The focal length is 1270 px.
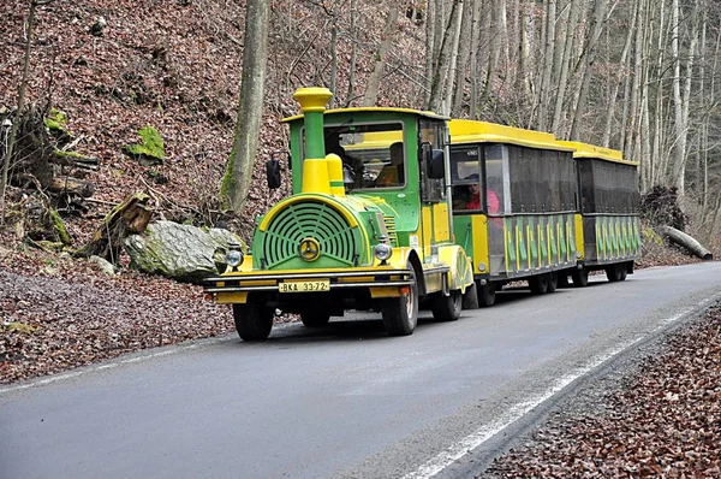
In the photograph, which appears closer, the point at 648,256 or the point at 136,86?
the point at 136,86

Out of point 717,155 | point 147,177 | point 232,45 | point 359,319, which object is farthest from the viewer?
point 717,155

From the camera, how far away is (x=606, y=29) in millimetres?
55562

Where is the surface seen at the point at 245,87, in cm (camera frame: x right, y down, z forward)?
(-228, -302, 2534)

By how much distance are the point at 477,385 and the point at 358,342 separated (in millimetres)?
4150

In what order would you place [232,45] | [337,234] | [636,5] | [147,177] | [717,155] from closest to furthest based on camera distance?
[337,234] < [147,177] < [232,45] < [636,5] < [717,155]

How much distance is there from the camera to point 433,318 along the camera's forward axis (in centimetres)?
1853

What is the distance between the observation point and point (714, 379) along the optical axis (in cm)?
1076

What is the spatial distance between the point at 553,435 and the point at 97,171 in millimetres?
18353

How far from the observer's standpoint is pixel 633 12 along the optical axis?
162ft

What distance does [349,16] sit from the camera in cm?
3559

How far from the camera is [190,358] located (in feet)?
43.4

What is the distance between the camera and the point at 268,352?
13898mm

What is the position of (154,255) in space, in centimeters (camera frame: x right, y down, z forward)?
(-342, 27, 2116)

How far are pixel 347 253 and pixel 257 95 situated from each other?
440 inches

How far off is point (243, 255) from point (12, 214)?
7.20m

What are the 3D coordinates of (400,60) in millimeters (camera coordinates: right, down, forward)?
(1082, -4794, 34219)

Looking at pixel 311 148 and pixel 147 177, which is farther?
pixel 147 177

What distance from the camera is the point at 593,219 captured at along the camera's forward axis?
1099 inches

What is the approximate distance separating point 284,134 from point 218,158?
14.0ft

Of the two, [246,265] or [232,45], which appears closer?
[246,265]

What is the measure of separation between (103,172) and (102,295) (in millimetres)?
8508

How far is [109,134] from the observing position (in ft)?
90.2
